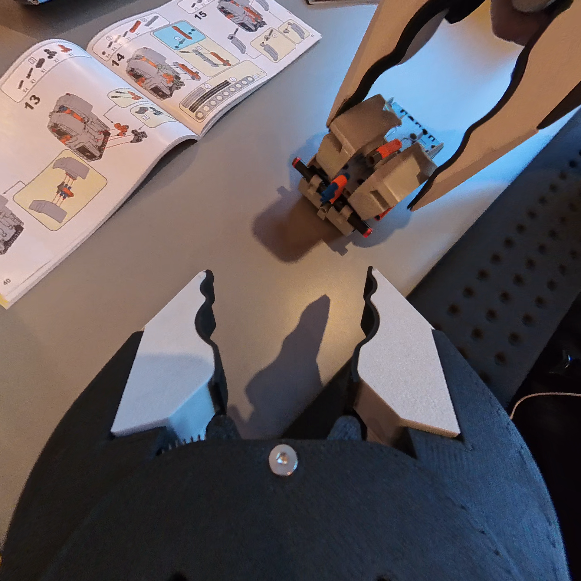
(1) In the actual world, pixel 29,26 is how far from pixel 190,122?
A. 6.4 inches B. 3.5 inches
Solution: A.
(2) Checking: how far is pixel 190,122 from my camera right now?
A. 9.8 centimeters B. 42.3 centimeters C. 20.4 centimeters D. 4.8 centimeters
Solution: C.
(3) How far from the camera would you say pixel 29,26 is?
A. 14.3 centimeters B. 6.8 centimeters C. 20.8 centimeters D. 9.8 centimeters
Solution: C.
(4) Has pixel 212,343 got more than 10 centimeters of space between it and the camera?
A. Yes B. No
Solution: B.
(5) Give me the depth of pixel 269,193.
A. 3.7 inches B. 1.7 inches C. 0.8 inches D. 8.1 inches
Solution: D.
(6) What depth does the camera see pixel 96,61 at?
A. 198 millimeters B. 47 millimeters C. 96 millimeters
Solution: A.
